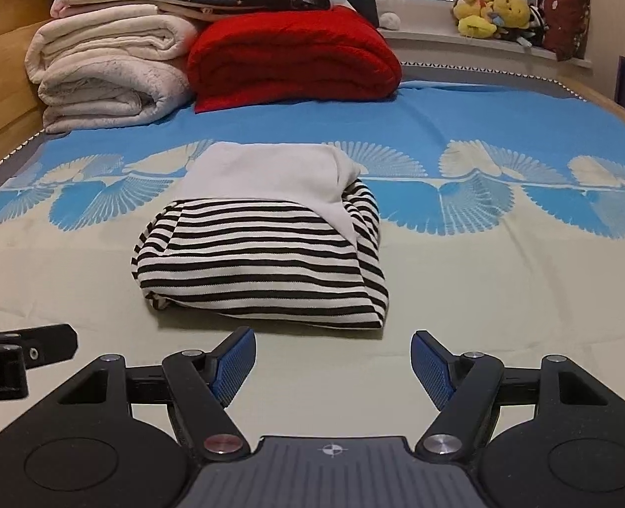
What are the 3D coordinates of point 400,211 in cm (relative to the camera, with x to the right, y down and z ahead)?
(12.5, -6.1, 52.0)

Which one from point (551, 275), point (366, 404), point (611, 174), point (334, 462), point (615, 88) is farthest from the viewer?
point (615, 88)

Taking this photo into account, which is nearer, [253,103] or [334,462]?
[334,462]

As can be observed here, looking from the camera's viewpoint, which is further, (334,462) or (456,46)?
(456,46)

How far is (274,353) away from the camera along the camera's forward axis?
33.9cm

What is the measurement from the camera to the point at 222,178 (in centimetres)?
44.8

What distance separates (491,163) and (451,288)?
0.36 meters

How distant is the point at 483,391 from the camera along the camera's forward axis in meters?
0.07

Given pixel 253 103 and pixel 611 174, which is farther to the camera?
pixel 253 103

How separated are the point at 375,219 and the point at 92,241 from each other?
0.42 metres

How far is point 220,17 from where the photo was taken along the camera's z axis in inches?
34.92

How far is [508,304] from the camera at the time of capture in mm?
362

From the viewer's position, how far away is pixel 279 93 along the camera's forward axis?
933 millimetres

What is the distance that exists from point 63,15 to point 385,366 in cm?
130.1

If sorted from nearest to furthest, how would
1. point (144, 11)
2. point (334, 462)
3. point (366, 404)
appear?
point (334, 462)
point (366, 404)
point (144, 11)

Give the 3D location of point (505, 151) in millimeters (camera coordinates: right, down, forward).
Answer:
(395, -212, 673)

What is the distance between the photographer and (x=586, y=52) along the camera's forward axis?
1108 mm

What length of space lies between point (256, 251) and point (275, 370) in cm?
11.6

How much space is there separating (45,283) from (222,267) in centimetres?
30.4

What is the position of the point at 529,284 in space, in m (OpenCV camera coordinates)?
(0.251, 0.037, 0.381)

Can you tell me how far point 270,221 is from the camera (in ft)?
1.29

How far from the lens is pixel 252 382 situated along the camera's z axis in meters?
0.32

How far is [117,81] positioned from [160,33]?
181 millimetres
